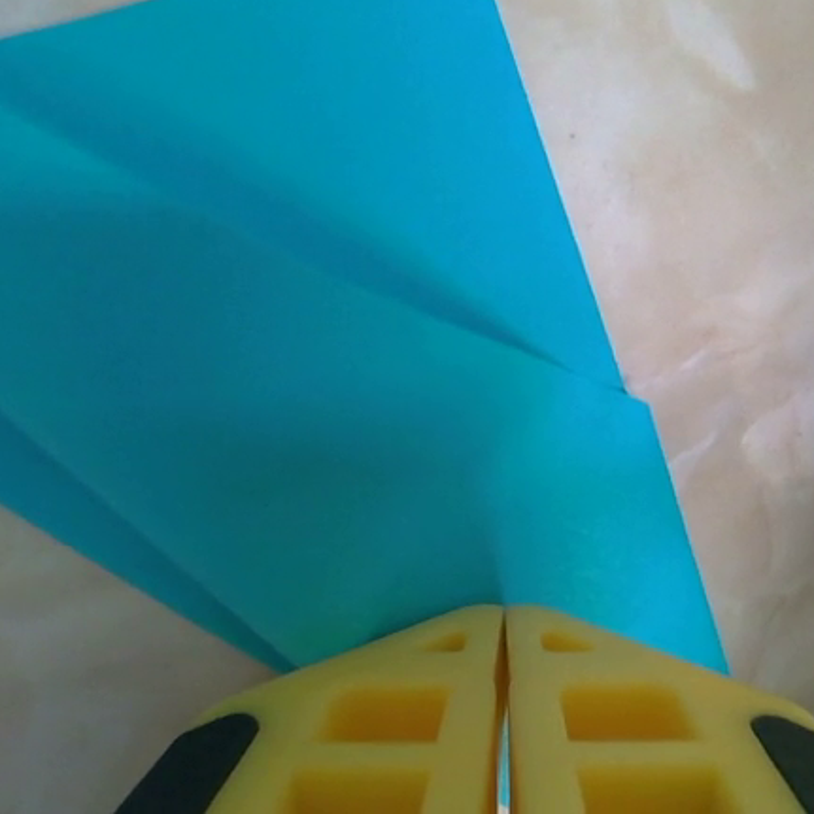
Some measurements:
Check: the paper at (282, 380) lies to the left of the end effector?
Yes
